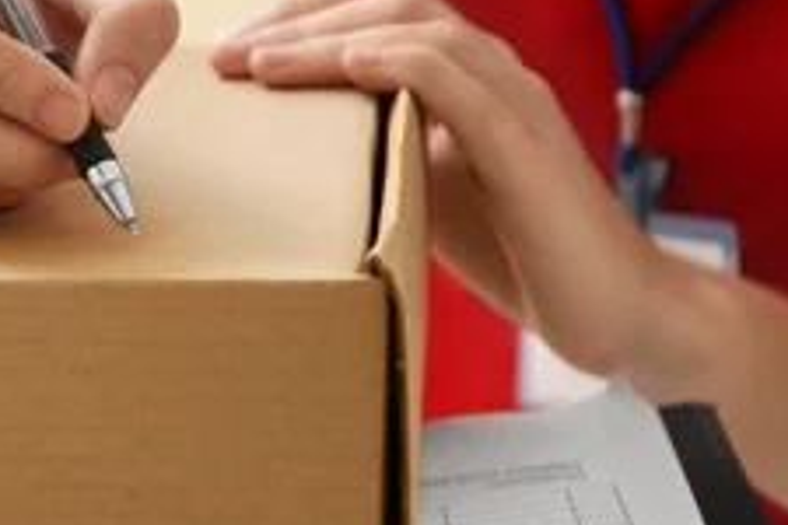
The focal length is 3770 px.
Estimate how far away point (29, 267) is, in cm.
79.3
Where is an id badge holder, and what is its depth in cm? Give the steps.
Location: (670, 236)
Endpoints: (523, 407), (684, 215)
Apparent span = √((684 − 523)² + (407 − 215)²) = 251 px
Physical span ≈ 8.0 cm
Distance from the camera = focal length × physical span / apparent span = 3770 × 8.0 / 251 = 120.2 cm
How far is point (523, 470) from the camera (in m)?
0.919
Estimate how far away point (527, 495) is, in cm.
90.5
